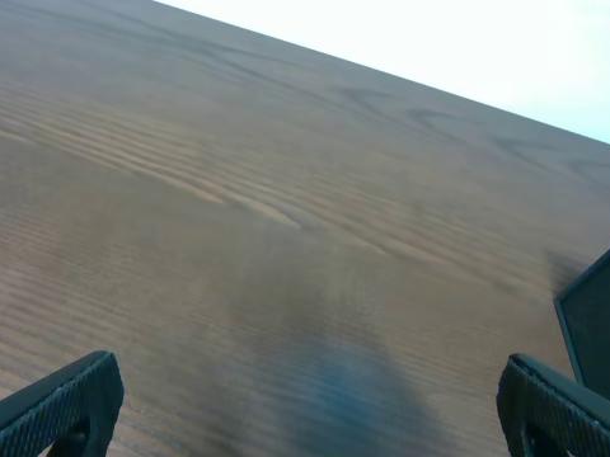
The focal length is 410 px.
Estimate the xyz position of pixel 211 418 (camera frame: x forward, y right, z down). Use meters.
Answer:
(0.213, -0.049, 0.099)

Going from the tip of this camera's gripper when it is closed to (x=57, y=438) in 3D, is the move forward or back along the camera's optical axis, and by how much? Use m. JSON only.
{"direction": "back", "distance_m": 0.021}

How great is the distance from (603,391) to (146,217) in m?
0.326

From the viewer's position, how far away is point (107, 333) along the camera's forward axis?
233 millimetres

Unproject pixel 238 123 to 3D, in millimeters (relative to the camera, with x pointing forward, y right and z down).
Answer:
(409, -66, -104)

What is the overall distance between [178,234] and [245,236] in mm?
48

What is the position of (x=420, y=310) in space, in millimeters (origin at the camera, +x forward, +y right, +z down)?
(294, 82, 58)

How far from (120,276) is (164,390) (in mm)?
82

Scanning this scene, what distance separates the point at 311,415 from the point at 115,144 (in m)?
0.268

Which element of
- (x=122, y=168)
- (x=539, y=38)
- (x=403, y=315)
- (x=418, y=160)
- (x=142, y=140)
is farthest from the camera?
(x=539, y=38)

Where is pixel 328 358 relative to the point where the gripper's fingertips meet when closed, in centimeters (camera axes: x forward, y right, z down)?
(15.6, 1.5, 4.5)

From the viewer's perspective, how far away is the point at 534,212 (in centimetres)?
41.2

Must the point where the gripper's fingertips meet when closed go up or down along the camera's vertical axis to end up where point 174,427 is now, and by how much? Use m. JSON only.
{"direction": "down", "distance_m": 0.066}

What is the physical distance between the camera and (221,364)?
234mm

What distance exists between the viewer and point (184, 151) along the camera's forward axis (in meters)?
0.361

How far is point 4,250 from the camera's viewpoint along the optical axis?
0.834 feet

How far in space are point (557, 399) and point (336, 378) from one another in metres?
0.182

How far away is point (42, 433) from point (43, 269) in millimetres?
216

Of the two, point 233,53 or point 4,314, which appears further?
point 233,53

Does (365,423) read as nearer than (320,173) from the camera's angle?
Yes

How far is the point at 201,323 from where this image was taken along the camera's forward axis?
25.0 centimetres

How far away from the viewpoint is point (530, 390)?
0.082m

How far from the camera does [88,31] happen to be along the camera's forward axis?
0.476 metres

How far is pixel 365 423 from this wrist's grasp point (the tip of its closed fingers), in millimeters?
156

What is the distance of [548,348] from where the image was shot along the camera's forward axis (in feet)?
0.964

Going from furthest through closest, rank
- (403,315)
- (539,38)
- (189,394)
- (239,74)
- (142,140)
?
(539,38) > (239,74) > (142,140) > (403,315) > (189,394)

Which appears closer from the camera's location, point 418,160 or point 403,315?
point 403,315
